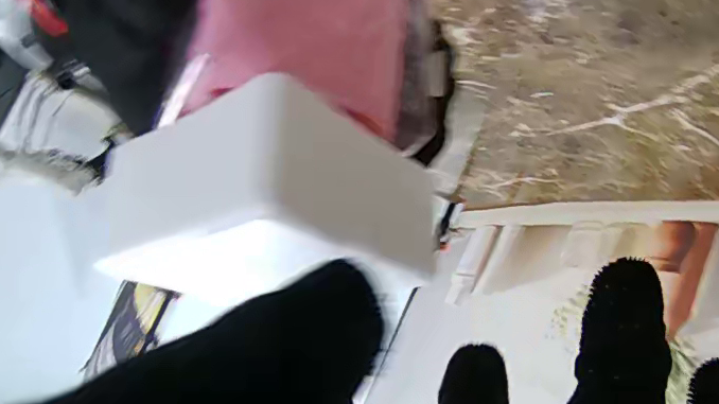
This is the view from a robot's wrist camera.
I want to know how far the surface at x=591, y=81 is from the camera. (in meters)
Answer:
Along the camera's viewing axis, the surface at x=591, y=81 is 0.486 m out.
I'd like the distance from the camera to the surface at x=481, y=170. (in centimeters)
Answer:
Relative to the camera, the surface at x=481, y=170 sits at a depth of 82.8 cm.
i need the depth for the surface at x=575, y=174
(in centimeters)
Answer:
In camera coordinates, the surface at x=575, y=174 has a depth of 69.1 cm.
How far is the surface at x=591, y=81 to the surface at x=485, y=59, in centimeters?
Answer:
The segment joining the surface at x=591, y=81 and the surface at x=485, y=59 has a length of 9.6 cm.
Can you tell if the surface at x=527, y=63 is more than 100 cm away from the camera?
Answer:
no
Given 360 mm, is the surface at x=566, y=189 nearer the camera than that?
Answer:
no
